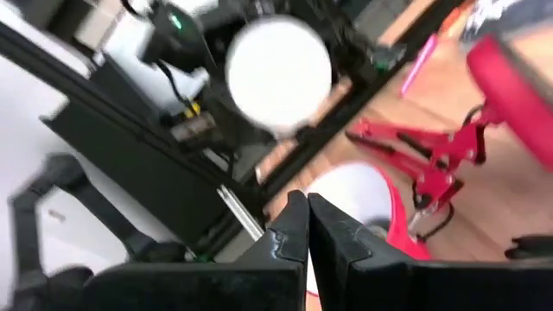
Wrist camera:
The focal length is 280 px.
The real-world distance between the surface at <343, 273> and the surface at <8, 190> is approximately 112 inches.
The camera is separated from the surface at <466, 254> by 11 inches.
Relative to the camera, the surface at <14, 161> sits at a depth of 84 inches.
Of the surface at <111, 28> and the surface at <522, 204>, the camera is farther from the surface at <111, 28>.
